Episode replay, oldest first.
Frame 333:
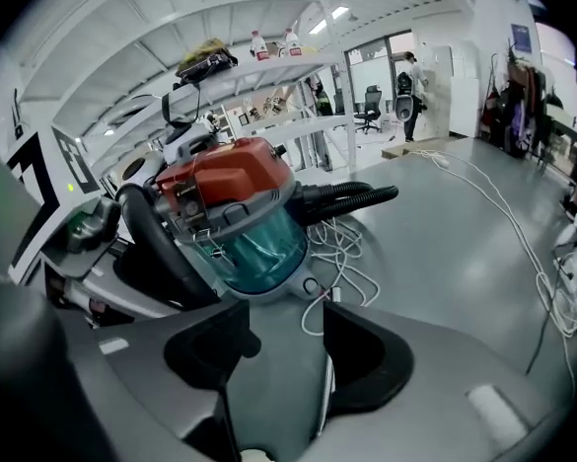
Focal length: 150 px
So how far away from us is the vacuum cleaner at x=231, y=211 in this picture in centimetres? About 23.1 centimetres.
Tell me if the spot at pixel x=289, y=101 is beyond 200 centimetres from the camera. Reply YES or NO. NO
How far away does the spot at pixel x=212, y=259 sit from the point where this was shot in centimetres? Its depth is about 26.9 centimetres.
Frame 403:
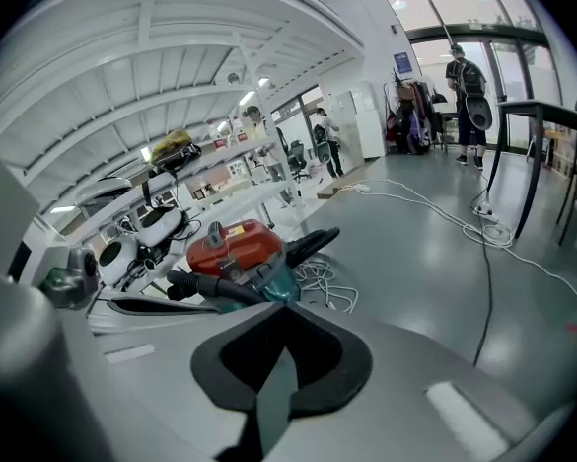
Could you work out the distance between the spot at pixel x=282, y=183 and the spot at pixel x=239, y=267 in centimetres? They're about 92.0 centimetres apart.
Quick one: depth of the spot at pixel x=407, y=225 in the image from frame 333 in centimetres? The spot at pixel x=407, y=225 in the image from frame 333 sits about 52.4 centimetres away.
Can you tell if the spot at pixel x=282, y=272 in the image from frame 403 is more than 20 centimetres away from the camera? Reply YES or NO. YES
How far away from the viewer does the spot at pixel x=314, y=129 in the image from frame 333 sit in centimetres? Roughly 73.3 centimetres.
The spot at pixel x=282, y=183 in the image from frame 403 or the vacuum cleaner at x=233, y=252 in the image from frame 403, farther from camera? The spot at pixel x=282, y=183 in the image from frame 403, by depth.
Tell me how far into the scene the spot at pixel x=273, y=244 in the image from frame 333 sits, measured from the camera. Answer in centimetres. It's 33.3 centimetres away.
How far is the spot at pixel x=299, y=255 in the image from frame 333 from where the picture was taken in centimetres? 41.6 centimetres, roughly.
